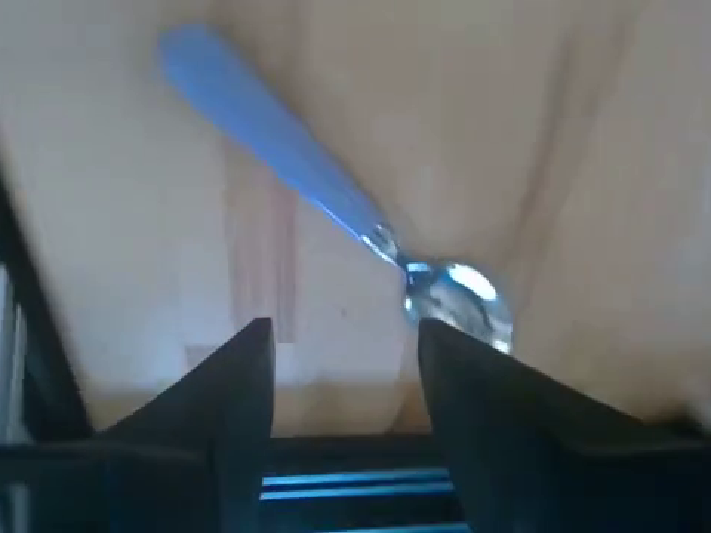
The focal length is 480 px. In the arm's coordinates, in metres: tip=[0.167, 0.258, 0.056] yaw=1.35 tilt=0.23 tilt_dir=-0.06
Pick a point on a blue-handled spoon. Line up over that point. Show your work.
Blue-handled spoon: at (314, 187)
Where the gripper would land: (324, 216)
Error right in the image ≈ -0.003 m
Error up in the image ≈ 0.011 m
Image right, in the arm's axes = (cos(yaw), sin(yaw)) = (cos(1.35), sin(1.35)) = (0.219, 0.976)
Image up, in the arm's axes = (-sin(yaw), cos(yaw)) = (-0.976, 0.219)
Move = error right * image right + error up * image up = -0.003 * (0.219, 0.976) + 0.011 * (-0.976, 0.219) = (-0.011, -0.001) m
Goal = tip + move = (0.167, 0.258) + (-0.011, -0.001) = (0.156, 0.257) m
Length of the move = sqrt((-0.011)^2 + (-0.001)^2) = 0.011 m
Lined up before moving (within 0.02 m)? 0.011 < 0.02, so yes
